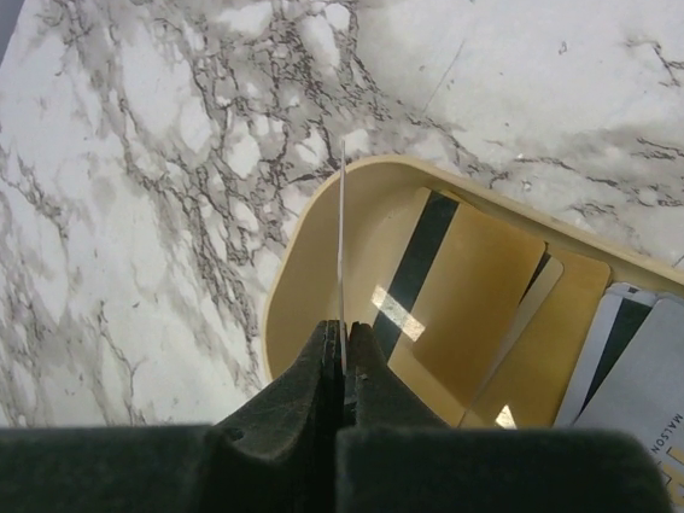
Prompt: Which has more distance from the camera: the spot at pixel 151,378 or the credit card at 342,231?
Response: the spot at pixel 151,378

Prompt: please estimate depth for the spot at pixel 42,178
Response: ~391 mm

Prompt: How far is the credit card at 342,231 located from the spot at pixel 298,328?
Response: ~41 mm

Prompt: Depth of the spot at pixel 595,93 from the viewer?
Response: ~175 mm

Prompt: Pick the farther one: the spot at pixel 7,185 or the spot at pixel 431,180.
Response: the spot at pixel 7,185

